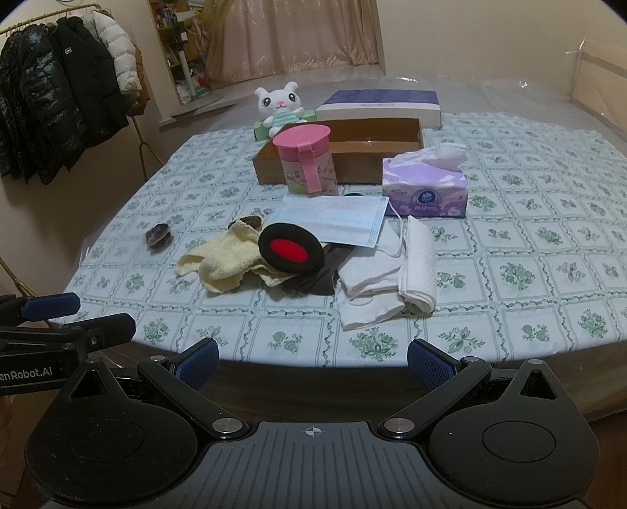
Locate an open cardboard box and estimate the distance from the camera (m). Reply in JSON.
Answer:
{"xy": [372, 157], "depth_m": 0.487}

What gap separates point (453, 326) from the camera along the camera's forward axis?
0.994 feet

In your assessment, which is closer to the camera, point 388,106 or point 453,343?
point 453,343

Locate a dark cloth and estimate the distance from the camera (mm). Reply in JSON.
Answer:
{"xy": [325, 274], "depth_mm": 366}

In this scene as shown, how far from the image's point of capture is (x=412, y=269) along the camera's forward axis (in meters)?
0.320

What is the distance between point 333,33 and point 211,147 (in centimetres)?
169.9

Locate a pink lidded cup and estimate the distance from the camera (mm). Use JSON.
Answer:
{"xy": [308, 159], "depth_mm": 414}

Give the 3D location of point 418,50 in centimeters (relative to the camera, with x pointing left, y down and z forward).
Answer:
(-55.4, -115.5, 114.7)

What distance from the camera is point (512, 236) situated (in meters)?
0.373

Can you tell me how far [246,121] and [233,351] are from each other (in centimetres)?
94.6

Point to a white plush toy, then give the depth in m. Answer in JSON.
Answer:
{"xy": [280, 104], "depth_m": 0.716}

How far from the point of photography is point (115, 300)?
1.425 ft

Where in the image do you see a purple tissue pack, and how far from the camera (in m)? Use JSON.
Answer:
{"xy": [425, 186], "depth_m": 0.400}

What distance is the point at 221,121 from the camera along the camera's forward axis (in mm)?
1052

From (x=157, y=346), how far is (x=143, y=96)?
1.375m

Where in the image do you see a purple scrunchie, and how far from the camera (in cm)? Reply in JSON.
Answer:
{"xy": [158, 237], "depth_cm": 47.9}

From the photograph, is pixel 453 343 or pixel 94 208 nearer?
pixel 453 343

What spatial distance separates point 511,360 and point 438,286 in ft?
0.433

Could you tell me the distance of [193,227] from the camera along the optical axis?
534 mm

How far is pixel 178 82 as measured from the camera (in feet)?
5.431

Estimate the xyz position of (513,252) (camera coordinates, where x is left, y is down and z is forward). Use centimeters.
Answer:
(-28.9, -2.5, 35.0)

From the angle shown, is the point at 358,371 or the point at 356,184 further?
the point at 356,184

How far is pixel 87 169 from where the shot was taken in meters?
1.160
